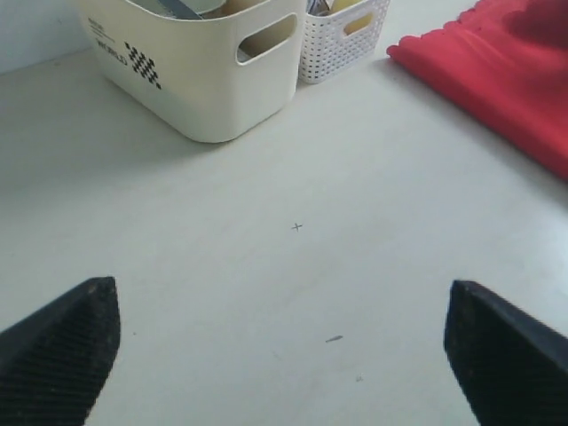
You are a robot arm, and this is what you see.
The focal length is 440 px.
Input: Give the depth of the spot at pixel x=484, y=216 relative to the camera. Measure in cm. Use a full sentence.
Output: The camera is separated from the spot at pixel x=484, y=216 by 40.5 centimetres.
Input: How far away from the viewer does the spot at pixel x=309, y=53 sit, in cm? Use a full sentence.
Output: The spot at pixel x=309, y=53 sits 50.2 centimetres from the camera.
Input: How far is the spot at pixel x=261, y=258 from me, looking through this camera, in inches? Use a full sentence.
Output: The camera is separated from the spot at pixel x=261, y=258 by 14.5 inches.
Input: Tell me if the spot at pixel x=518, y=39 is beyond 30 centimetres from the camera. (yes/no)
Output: yes
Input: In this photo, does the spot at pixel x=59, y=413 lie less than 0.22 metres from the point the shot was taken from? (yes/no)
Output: yes
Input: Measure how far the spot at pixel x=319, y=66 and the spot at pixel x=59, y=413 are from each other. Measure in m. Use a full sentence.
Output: distance from the spot at pixel x=319, y=66 to the spot at pixel x=59, y=413 is roughly 0.476 metres
